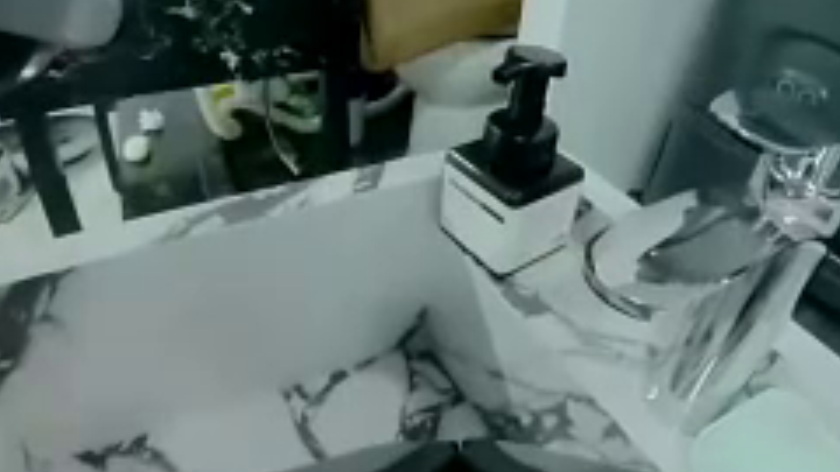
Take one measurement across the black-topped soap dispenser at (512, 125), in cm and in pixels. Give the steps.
Actual size ≈ 13.5 cm
Opposite edges: (512, 47), (512, 270)
Size in pixels = 270 − 47 = 223 px
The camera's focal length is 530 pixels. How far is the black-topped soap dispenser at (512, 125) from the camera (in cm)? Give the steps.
Depth = focal length × actual size ÷ size in pixels = 530 × 13.5 ÷ 223 = 32.1 cm
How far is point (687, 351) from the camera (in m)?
0.240
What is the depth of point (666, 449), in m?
0.242
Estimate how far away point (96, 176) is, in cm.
163.1
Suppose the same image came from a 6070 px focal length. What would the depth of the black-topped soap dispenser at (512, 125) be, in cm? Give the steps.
Depth = focal length × actual size ÷ size in pixels = 6070 × 13.5 ÷ 223 = 367.5 cm
